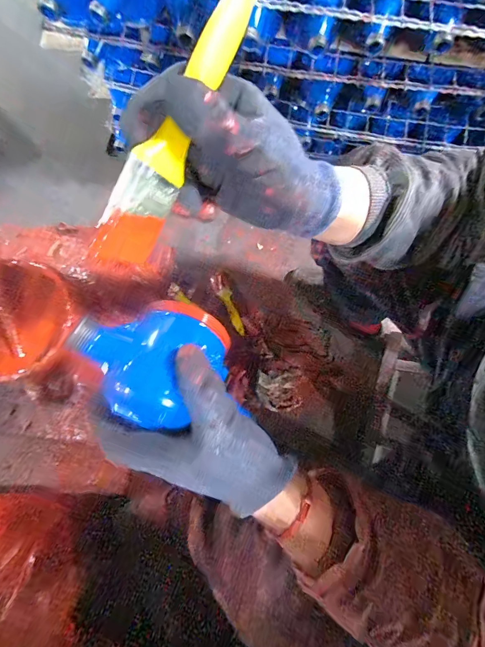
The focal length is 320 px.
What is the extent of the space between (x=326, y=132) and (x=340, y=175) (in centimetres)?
41.0

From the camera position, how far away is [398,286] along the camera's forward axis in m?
0.45

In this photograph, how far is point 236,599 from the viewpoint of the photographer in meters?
0.69

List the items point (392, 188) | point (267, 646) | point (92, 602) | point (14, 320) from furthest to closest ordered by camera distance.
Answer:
point (267, 646) > point (92, 602) > point (14, 320) > point (392, 188)

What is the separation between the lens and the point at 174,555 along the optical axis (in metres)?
0.72

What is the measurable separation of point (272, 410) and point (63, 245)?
1.675 ft

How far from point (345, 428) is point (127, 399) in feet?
1.99

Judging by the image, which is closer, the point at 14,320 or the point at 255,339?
the point at 14,320

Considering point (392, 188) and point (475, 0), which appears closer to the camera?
point (392, 188)

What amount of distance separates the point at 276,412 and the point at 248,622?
41.4 centimetres

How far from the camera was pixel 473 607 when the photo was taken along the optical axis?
0.24 m

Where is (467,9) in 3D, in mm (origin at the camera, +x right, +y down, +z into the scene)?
(286, -399, 404)

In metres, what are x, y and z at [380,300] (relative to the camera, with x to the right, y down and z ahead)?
(0.203, -0.035, 0.476)

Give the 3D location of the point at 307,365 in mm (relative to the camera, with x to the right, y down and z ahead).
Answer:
(153, 99, 763)

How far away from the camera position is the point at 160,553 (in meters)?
0.72

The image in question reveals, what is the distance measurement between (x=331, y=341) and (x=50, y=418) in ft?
1.93

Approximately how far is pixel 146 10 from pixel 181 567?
1.00m

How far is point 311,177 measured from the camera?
0.22 metres

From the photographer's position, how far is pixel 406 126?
0.61 m

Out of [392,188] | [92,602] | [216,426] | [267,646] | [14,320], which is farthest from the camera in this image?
[267,646]

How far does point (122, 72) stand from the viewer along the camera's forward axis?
1.823ft

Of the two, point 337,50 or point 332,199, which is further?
point 337,50

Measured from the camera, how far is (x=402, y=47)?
508 mm
